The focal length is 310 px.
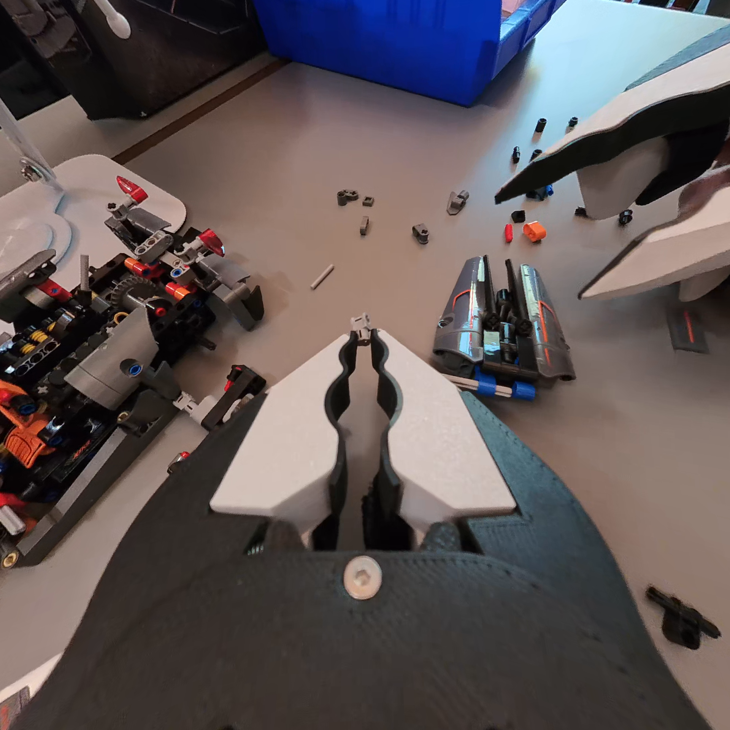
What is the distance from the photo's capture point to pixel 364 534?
0.481 ft

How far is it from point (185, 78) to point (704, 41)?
17.02 inches

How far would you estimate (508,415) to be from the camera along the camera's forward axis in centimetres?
16.8

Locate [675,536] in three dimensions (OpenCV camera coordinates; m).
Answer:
(0.141, 0.078, 0.139)

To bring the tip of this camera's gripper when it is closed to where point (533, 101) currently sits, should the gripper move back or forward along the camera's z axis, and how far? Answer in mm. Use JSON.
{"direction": "forward", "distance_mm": 150}

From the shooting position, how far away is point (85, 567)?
0.146 meters

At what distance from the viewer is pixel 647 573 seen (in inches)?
5.27

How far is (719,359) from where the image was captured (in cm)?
17.5

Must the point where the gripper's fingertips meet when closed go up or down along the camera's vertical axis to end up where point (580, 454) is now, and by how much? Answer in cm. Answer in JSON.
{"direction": "down", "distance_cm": 6.1}

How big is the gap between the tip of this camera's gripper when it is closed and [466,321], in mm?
58

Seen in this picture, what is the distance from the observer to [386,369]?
105mm

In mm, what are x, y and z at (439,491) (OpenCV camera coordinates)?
(16, 27, 66)

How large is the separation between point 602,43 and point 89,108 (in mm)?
564

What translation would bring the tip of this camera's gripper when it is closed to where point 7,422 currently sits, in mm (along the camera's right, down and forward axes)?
(-186, 45, 8)

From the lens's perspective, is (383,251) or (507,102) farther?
(507,102)

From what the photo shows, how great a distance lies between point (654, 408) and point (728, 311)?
0.091 metres

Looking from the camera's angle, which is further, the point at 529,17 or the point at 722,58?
the point at 529,17

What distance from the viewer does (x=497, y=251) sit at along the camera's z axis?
220 millimetres

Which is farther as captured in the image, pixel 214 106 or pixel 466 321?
pixel 214 106

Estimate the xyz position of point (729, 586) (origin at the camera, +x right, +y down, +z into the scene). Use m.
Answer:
(0.155, 0.094, 0.130)

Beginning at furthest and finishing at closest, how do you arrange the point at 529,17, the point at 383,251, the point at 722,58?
the point at 529,17 → the point at 383,251 → the point at 722,58

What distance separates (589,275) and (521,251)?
4.7 cm

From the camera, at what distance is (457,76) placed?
0.933ft

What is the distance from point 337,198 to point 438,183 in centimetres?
8.5

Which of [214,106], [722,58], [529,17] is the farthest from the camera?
[214,106]

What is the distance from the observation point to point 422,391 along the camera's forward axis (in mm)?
95

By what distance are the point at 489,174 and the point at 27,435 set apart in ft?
1.158
